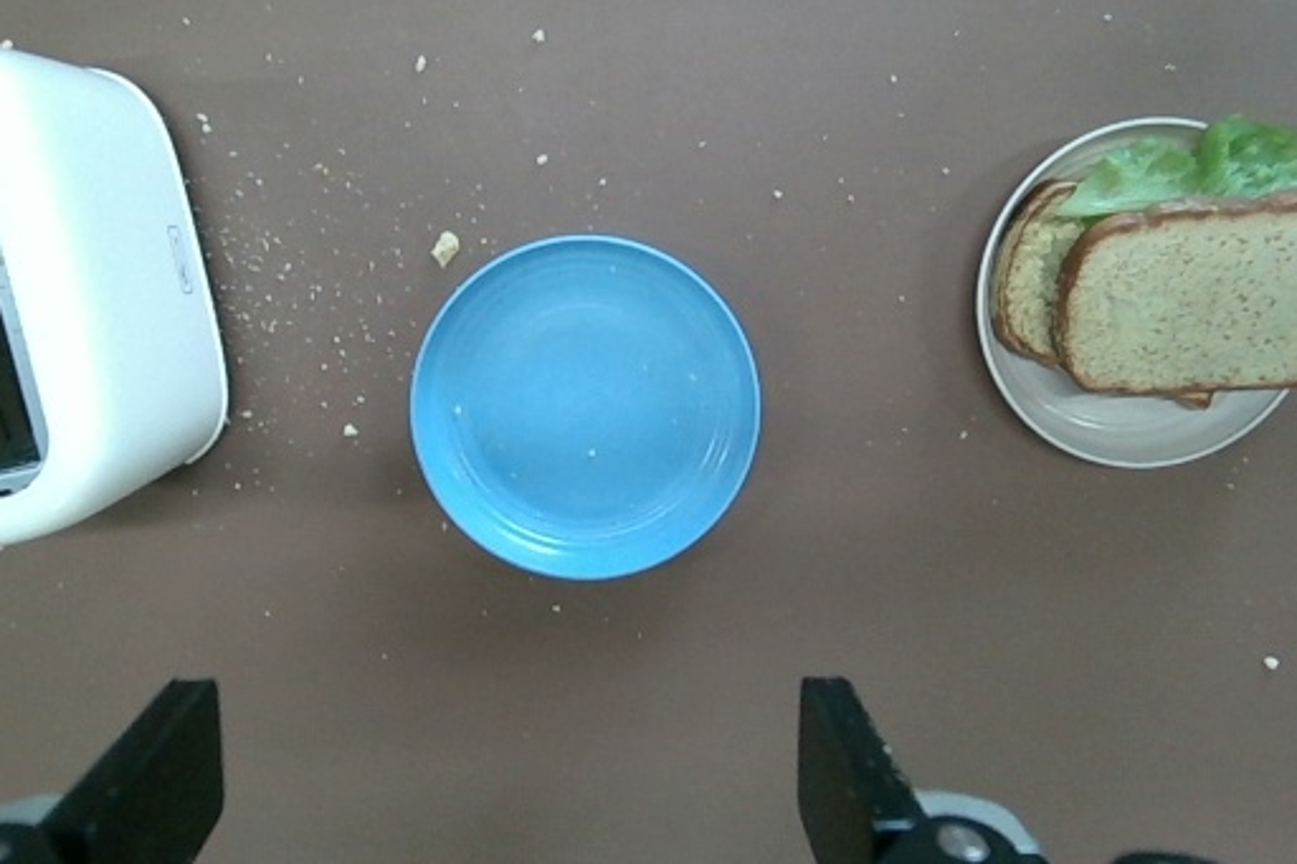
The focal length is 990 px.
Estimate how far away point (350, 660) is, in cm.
59.8
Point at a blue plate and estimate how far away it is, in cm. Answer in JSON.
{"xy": [586, 381], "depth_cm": 57.2}
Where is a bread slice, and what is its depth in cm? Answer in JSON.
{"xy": [1194, 292], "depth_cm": 52.1}
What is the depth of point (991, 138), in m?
0.564
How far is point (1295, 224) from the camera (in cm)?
50.4
